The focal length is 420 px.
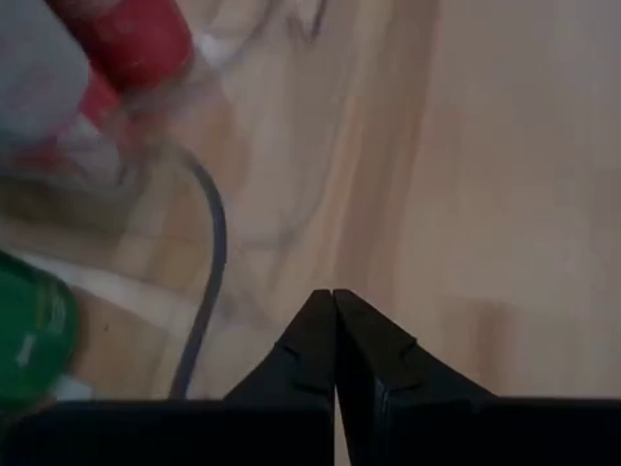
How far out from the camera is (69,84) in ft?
0.551

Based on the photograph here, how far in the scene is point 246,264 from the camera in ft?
0.624

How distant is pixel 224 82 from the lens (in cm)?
24.5

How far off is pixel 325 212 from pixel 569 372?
11.0 centimetres

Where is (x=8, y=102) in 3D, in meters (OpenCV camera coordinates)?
(-0.117, -0.051, 0.155)

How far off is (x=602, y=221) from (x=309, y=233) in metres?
0.115

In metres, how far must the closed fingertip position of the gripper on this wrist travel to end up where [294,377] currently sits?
0.049

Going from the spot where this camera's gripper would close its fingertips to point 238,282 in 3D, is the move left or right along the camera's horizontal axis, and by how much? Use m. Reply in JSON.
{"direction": "left", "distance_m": 0.037}

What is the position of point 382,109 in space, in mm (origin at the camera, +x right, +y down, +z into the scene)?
(36, -62, 212)

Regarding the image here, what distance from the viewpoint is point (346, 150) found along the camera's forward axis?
20.6cm

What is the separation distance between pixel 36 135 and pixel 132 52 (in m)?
0.083

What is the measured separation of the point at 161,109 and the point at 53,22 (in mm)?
88

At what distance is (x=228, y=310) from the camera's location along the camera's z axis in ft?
0.599

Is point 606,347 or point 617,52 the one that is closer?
point 606,347

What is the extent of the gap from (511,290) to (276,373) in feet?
0.422

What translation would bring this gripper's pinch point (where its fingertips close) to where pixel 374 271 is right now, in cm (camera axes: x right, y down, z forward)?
(2.2, -0.4, 6.7)

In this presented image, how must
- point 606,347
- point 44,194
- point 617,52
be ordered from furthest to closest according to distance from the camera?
point 44,194 → point 617,52 → point 606,347

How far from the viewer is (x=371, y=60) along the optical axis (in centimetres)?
22.7

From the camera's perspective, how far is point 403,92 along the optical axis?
21.4 centimetres

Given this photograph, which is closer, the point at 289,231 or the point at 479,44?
the point at 289,231

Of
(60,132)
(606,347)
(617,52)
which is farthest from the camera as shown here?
(617,52)

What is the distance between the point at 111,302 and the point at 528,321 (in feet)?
0.591

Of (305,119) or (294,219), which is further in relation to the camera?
(305,119)

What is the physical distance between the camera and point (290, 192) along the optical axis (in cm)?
20.2

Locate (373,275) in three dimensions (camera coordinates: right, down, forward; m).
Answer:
(0.026, 0.017, 0.176)

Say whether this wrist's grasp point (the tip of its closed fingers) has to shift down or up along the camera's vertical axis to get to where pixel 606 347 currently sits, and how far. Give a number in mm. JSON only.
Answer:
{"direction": "down", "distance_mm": 19}

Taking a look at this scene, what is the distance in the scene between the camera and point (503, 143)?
190 mm
